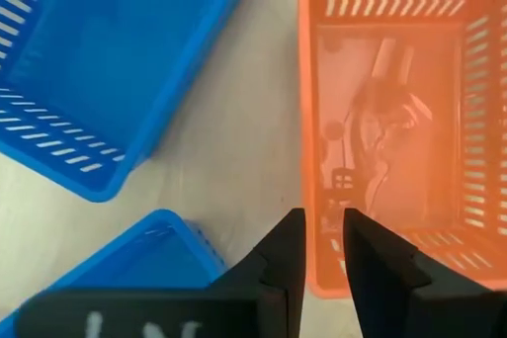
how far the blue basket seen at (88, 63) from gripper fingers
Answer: about 0.160 meters
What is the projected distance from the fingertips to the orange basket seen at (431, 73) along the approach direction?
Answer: about 0.101 meters
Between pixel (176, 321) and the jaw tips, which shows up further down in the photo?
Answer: pixel (176, 321)
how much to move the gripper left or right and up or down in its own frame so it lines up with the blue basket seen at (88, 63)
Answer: 0.121 meters left; 0.053 meters up
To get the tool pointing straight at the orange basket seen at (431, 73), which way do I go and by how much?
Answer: 0.073 meters right; 0.048 meters up
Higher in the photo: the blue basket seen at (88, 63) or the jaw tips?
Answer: the blue basket seen at (88, 63)
